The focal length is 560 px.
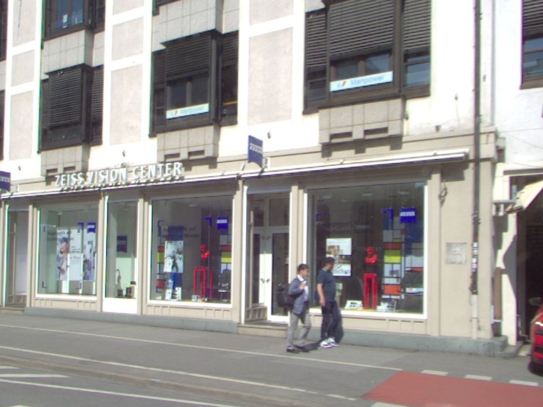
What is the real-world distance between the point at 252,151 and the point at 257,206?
4353mm

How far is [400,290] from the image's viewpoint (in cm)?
1288

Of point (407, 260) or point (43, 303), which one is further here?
point (43, 303)

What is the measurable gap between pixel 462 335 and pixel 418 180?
3068mm

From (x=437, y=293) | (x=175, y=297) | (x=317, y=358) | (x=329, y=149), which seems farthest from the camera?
(x=175, y=297)

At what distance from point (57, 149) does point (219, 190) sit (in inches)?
229

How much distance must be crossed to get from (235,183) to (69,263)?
7.36 m

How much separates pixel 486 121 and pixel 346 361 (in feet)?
17.1

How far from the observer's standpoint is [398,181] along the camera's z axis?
12.0 metres

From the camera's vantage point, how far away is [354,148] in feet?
40.6

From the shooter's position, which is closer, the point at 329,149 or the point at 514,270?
the point at 514,270

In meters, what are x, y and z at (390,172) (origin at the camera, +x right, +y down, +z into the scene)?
(2.42, -0.59, 11.87)

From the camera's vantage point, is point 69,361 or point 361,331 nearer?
point 69,361

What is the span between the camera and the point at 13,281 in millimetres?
17559

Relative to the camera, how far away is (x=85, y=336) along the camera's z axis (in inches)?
470

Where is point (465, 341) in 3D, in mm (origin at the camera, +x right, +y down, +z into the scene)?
(3640, 2504, 10747)

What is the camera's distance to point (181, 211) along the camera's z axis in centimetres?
1640

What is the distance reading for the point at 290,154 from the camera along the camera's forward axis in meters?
13.1

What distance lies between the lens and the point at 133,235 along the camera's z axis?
650 inches

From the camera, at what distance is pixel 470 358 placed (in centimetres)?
1045

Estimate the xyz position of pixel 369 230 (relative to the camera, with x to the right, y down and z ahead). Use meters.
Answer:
(4.28, 1.17, 25.27)

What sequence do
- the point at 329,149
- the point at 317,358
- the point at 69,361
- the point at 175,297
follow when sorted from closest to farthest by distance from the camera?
1. the point at 69,361
2. the point at 317,358
3. the point at 329,149
4. the point at 175,297

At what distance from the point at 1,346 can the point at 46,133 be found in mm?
8871
